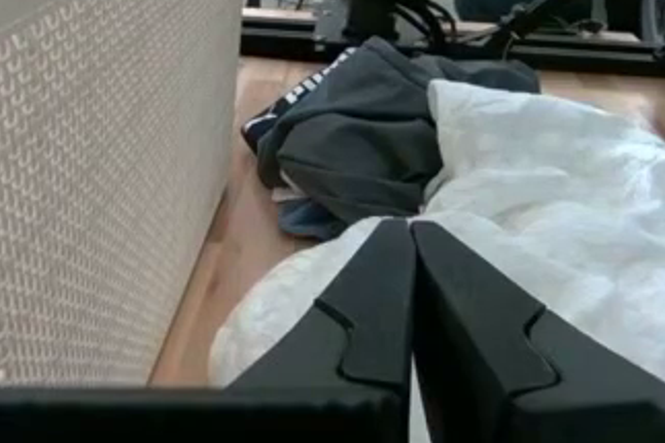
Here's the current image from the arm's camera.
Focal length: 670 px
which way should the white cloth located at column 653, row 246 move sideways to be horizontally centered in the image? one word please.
left

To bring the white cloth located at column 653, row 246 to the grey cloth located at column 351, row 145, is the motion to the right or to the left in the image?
left

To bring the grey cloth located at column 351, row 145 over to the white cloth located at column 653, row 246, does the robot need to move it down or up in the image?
down

